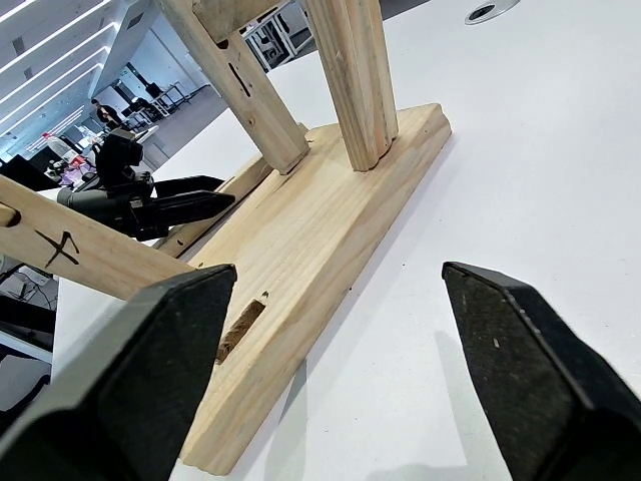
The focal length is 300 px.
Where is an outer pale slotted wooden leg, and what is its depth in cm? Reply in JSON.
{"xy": [348, 27], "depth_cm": 14.4}
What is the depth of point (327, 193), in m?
0.204
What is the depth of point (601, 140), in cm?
14.7
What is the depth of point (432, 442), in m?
0.108
